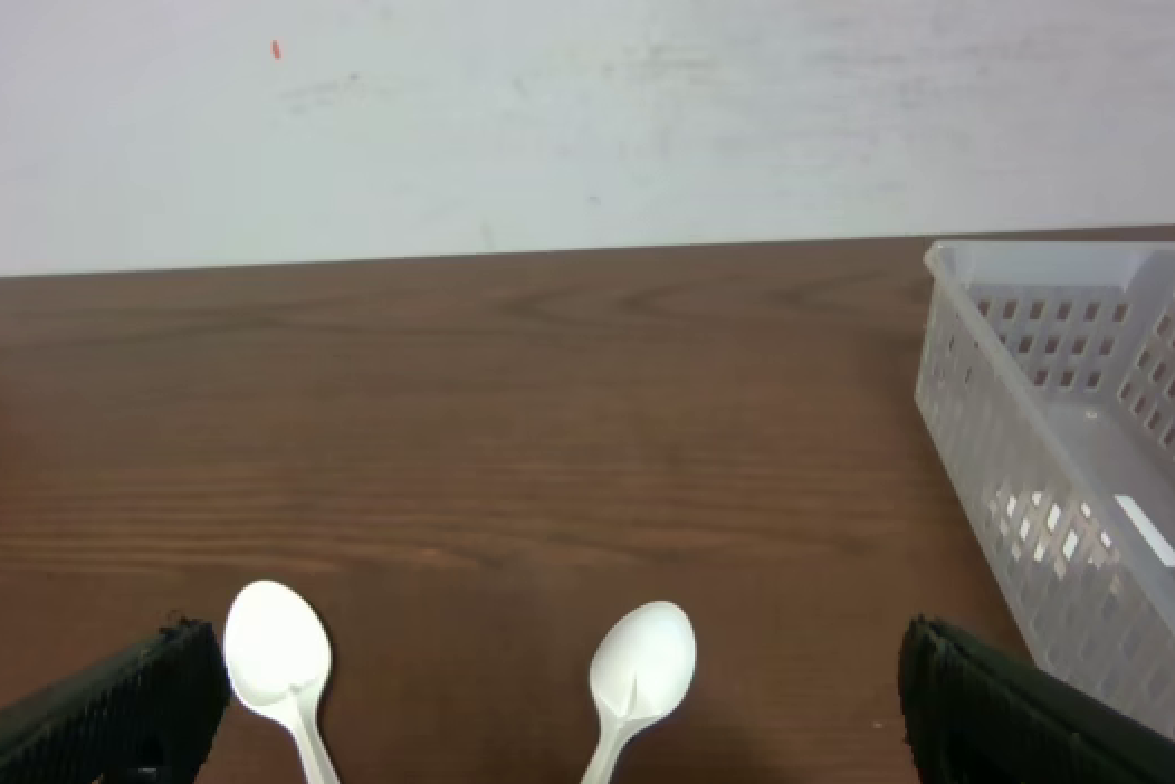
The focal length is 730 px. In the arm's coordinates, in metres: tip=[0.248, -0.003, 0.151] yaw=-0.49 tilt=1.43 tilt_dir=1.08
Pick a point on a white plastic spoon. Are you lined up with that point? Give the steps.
White plastic spoon: at (275, 639)
Spot straight below the gripper: below the picture
Error right in the picture ≈ -0.116 m
Error up in the picture ≈ 0.125 m
Picture right, in the arm's axes = (cos(yaw), sin(yaw)) = (cos(-0.49), sin(-0.49)) = (0.882, -0.471)
Picture up, in the arm's axes = (-sin(yaw), cos(yaw)) = (0.471, 0.882)
Move = error right × picture right + error up × picture up = -0.116 × (0.882, -0.471) + 0.125 × (0.471, 0.882) = (-0.043, 0.165) m
Target = tip + move = (0.248, -0.003) + (-0.043, 0.165) = (0.205, 0.162) m
Distance to move = √((-0.043)² + 0.165²) = 0.171 m
Lined up (within 0.02 m)? 0.171 ≥ 0.02, so no
